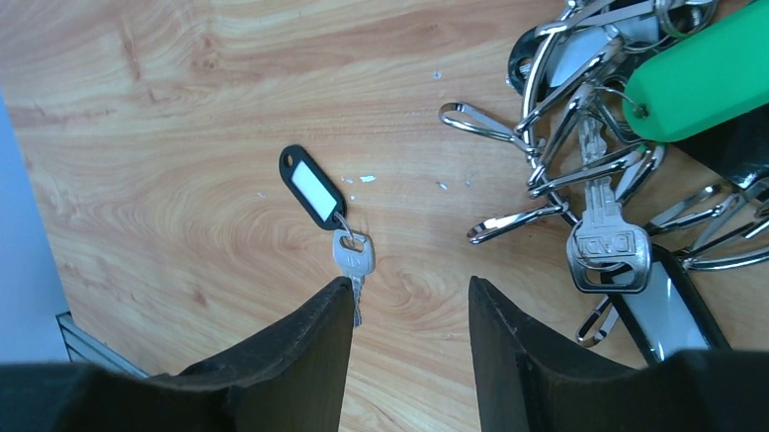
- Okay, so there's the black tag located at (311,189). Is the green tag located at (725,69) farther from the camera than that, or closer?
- closer
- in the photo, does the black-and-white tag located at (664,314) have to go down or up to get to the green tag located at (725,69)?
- up
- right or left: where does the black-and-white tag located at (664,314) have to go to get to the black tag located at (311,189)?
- left
